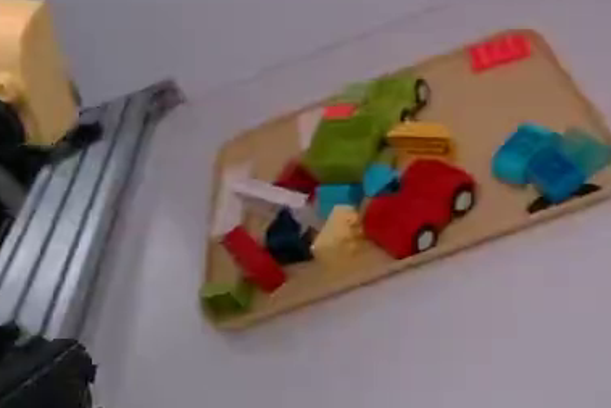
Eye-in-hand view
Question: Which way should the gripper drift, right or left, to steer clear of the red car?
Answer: Left.

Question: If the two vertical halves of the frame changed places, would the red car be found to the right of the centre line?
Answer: No.

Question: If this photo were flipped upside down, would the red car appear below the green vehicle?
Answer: No.

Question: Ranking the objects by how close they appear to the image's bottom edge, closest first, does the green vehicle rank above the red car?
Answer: No.

